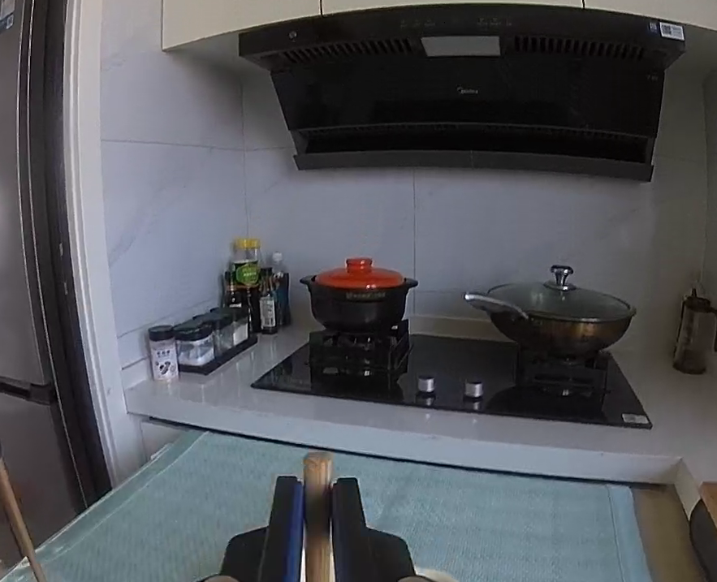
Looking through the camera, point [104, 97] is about 0.831 metres away.
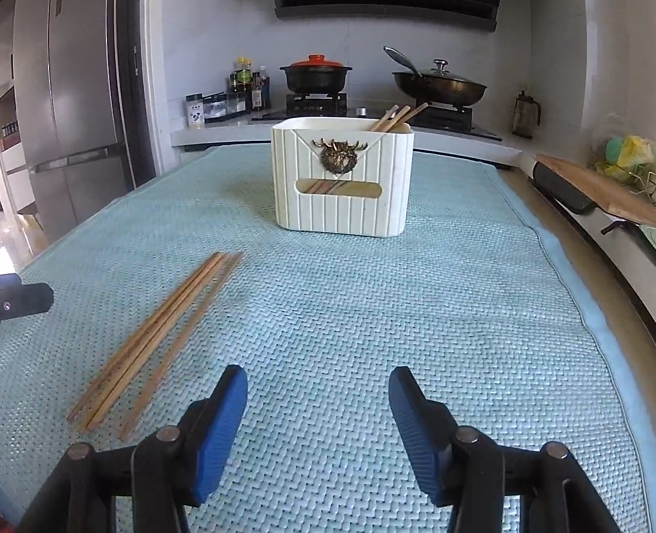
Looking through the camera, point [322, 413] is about 0.186 metres away.
